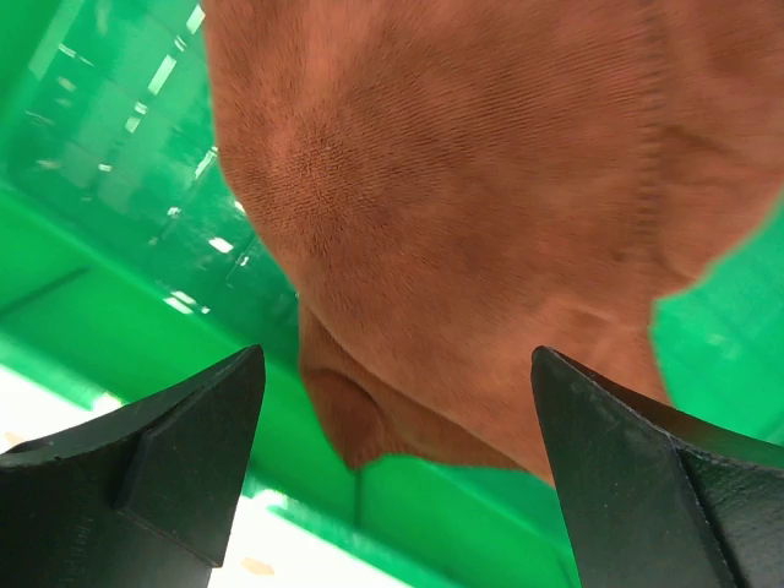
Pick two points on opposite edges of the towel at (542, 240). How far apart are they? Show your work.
Actual size: about 17.3 cm
Opposite edges: (262, 240), (740, 240)
Size in pixels = 740 - 262 = 478 px
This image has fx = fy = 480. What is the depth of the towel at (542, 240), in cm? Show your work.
Distance = focal length * actual size / size in pixels = 480 * 17.3 / 478 = 17.4 cm
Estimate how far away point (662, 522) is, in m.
0.08
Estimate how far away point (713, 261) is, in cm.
17.8
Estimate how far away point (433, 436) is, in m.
0.20
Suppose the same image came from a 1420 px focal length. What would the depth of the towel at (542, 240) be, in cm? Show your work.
Distance = focal length * actual size / size in pixels = 1420 * 17.3 / 478 = 51.4 cm
